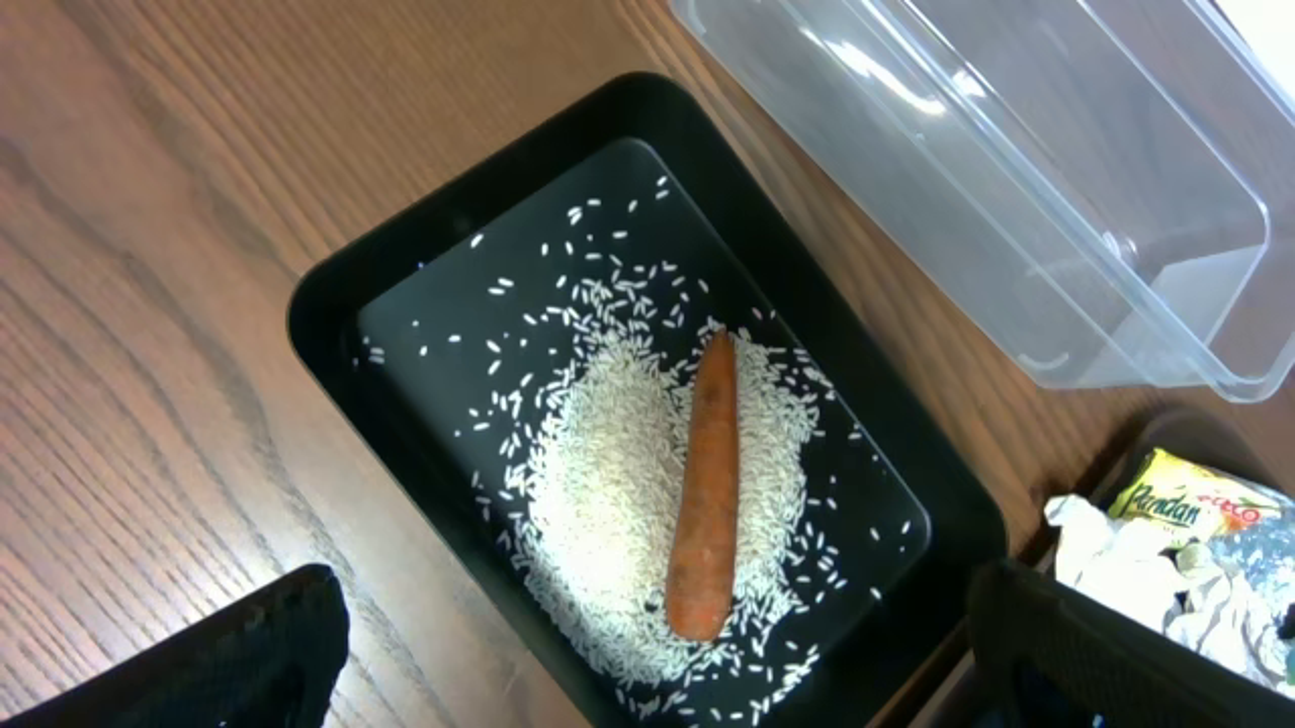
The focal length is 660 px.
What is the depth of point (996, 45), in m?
0.366
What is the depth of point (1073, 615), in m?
0.071
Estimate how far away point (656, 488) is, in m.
0.284
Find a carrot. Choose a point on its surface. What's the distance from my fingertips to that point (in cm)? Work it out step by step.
Where the fingertips would meet: pixel (646, 597), depth: about 9.5 cm
Carrot: pixel (703, 555), depth: about 26.4 cm
Forward = object depth - fingertip depth = 26.4 - 9.5 = 16.9 cm
Right of the fingertips: about 2.1 cm
Down from the fingertips: about 4.2 cm
Distance = sqrt(forward^2 + right^2 + down^2) = sqrt(16.9^2 + 2.1^2 + 4.2^2) = 17.5 cm
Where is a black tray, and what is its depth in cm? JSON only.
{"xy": [636, 134], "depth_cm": 30.4}
